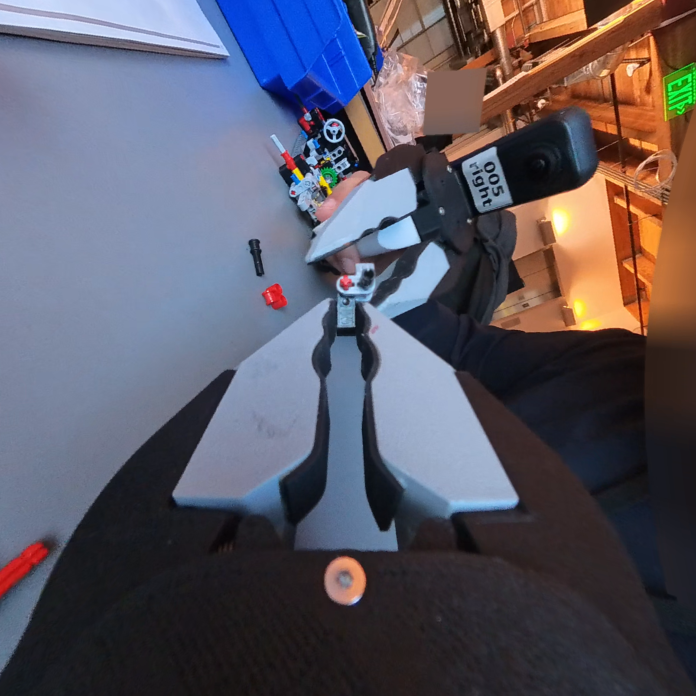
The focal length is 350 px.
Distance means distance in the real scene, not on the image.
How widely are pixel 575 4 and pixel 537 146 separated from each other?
20.042 ft

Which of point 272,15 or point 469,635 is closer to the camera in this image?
point 469,635

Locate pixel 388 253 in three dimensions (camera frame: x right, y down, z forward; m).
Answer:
(0.031, -0.073, 0.265)

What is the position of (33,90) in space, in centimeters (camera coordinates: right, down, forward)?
(-11.9, -9.7, 12.9)

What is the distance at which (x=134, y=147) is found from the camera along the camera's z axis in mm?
165

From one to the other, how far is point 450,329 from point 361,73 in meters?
0.390

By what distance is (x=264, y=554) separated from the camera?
5.4 cm

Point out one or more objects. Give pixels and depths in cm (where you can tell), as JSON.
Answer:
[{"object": "black pin", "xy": [256, 257], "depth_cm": 22.1}, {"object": "part-built model", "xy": [319, 164]}, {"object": "blue bin", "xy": [283, 2], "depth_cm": 31.4}]

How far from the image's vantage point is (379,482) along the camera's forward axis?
7.3 centimetres

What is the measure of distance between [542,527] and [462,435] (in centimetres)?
2.2

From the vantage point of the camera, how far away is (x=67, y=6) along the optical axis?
0.496 feet

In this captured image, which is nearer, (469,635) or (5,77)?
(469,635)

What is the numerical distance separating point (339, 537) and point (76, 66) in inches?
10.43

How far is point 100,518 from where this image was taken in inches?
2.45

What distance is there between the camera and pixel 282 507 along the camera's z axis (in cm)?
7.0

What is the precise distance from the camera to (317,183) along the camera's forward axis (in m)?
0.324

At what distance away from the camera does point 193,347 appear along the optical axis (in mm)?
156
